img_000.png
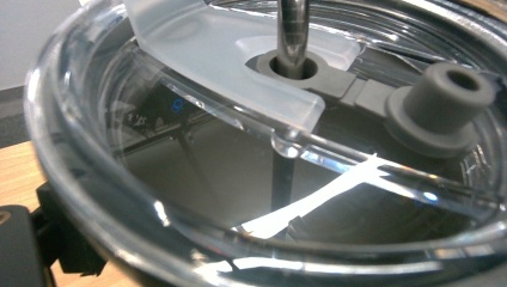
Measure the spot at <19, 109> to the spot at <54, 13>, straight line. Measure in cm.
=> 54
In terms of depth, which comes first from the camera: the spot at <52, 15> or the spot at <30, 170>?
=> spot at <30, 170>
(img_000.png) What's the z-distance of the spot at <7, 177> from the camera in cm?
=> 33
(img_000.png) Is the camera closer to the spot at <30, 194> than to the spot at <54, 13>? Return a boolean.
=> true
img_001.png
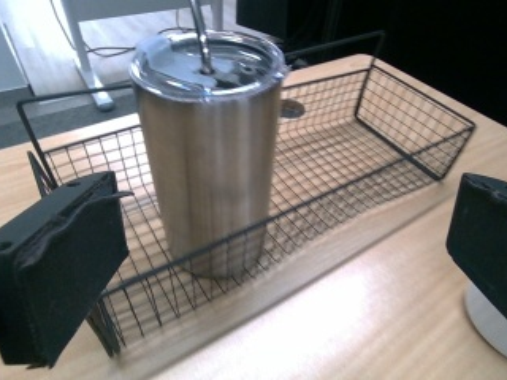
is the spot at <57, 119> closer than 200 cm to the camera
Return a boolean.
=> true
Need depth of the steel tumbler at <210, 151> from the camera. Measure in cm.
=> 19
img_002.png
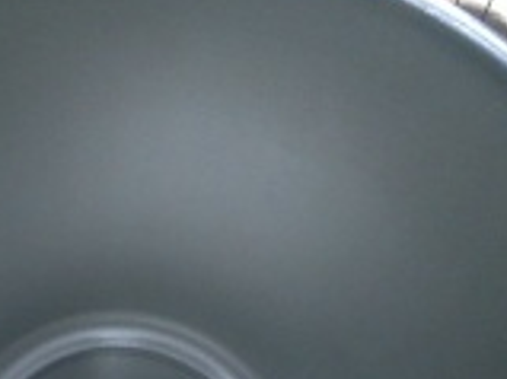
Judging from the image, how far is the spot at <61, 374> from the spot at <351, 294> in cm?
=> 5
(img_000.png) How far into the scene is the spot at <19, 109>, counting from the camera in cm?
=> 139
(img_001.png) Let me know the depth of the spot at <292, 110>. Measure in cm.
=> 47
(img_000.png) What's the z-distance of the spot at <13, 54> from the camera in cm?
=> 132
